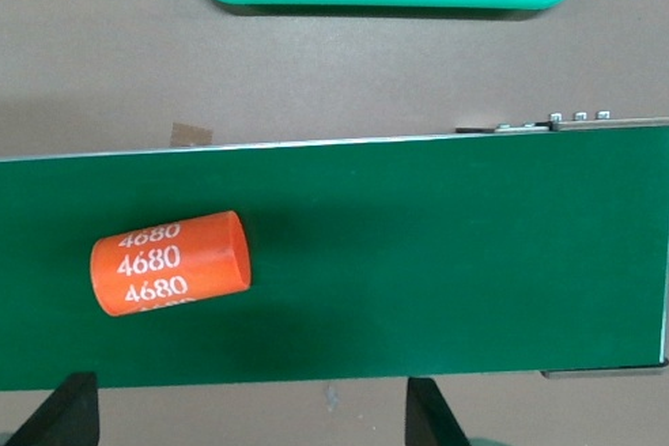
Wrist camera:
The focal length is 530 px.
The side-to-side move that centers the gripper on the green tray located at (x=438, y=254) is 10.1 cm right.
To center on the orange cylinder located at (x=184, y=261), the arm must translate left.
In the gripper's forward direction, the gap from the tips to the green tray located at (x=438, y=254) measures 15.6 cm.
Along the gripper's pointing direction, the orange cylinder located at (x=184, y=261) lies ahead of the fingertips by 10.7 cm.
